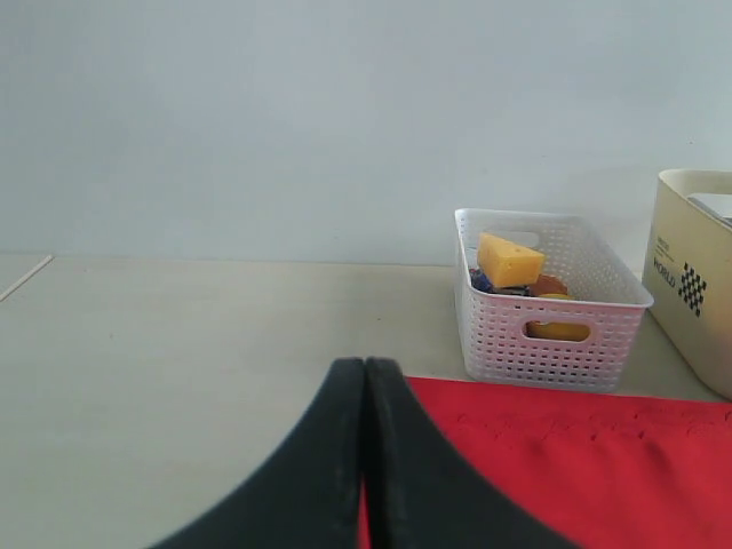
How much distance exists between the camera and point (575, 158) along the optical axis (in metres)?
0.633

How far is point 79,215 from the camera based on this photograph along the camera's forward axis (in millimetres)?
672

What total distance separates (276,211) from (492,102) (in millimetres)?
273

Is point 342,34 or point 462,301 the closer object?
point 462,301

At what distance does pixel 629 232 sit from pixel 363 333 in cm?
35.6

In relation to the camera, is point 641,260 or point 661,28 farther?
point 641,260

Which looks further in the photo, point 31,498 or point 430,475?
point 31,498

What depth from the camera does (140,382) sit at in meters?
0.467

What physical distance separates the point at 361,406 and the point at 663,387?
471 mm

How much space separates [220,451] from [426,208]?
1.212ft

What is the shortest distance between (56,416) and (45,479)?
2.57 inches

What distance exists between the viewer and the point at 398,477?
73mm

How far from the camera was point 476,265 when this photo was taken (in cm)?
58.8

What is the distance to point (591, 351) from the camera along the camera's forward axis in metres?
0.447

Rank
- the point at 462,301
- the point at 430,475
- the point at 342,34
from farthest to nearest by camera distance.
the point at 342,34, the point at 462,301, the point at 430,475

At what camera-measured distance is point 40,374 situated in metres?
0.475

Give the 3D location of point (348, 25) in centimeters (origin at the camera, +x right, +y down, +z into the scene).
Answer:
(-1.6, -22.7, 57.5)

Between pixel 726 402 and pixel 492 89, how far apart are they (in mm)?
362

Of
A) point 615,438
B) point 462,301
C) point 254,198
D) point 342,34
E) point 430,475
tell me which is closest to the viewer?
point 430,475

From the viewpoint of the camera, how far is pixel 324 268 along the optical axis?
68.3cm

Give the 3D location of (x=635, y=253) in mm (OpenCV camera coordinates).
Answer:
(328, 5, 685)

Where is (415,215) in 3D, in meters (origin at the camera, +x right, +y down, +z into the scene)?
(0.062, -0.040, 0.666)

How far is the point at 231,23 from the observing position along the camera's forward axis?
1.884 feet
